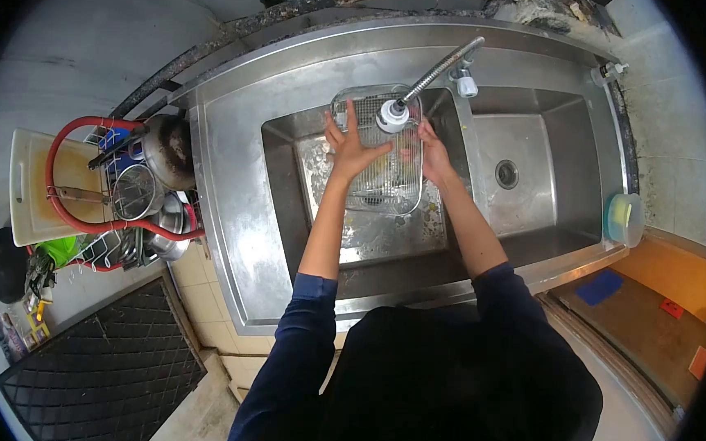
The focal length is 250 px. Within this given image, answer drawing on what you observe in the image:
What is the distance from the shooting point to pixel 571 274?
0.55m

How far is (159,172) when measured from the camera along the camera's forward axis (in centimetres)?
53.4

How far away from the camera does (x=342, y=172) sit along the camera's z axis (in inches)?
16.87

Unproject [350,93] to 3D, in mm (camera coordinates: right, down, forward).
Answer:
(-4, -271, 486)

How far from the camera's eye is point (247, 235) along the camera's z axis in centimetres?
63.5

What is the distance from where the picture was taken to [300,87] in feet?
1.89

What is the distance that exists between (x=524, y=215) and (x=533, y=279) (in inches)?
14.15

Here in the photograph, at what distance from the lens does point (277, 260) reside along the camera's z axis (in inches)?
24.94

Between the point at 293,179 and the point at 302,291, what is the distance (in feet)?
1.80

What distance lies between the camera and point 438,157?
464 mm

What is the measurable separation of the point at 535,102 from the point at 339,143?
36.41 inches

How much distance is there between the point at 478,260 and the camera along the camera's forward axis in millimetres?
390

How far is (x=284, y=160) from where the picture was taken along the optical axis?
2.803 feet

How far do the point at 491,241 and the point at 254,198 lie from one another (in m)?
0.55

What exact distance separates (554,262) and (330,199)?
2.204ft

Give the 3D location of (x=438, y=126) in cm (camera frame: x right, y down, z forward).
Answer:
(31.1, -34.3, 83.4)

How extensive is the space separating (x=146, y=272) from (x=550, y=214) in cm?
226.7

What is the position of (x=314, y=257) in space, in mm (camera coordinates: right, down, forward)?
(-63, 61, 408)
